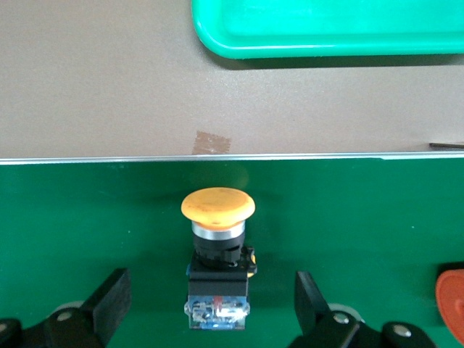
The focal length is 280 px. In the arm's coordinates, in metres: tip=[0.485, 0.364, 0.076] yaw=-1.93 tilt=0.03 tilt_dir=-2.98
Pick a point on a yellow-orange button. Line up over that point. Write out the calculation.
Yellow-orange button: pixel (218, 254)
Spot straight below the gripper: (215, 277)
Gap right in the picture ≈ 0.003 m
Gap up in the picture ≈ 0.021 m
Picture right, in the arm's axes = (cos(yaw), sin(yaw)) = (cos(-1.93), sin(-1.93)) = (-0.352, -0.936)
Picture up, in the arm's axes = (-sin(yaw), cos(yaw)) = (0.936, -0.352)
Move = gap right · picture right + gap up · picture up = 0.003 · (-0.352, -0.936) + 0.021 · (0.936, -0.352) = (0.019, -0.010) m
Target = tip + move = (0.485, 0.364) + (0.019, -0.010) = (0.504, 0.354) m
Length of the move = √(0.019² + (-0.010)²) = 0.021 m
Lined up to begin with (within 0.02 m)? 0.021 ≥ 0.02, so no
